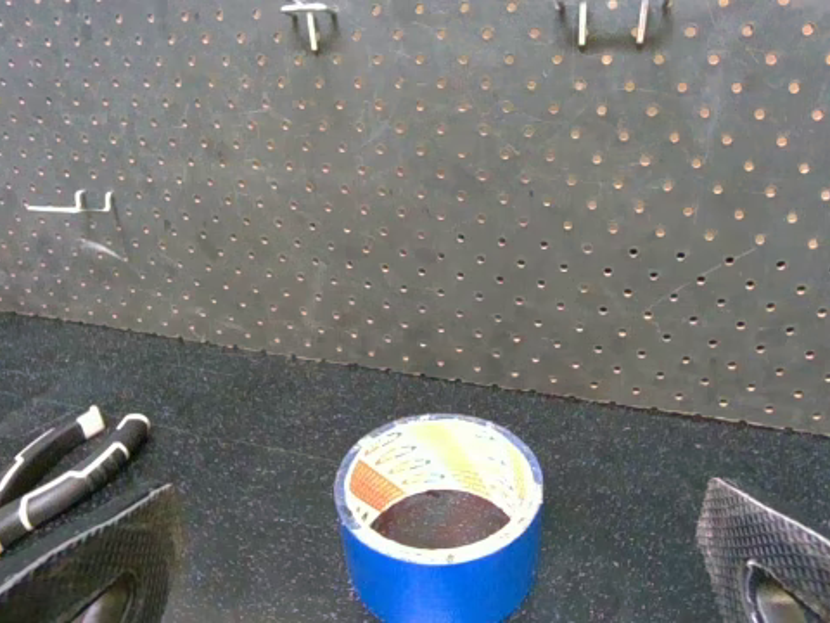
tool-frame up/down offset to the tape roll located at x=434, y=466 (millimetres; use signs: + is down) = +138
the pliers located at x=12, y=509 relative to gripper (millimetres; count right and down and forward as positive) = (-225, +153, +132)
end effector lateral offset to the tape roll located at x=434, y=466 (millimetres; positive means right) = -7
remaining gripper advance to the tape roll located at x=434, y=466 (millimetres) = 154
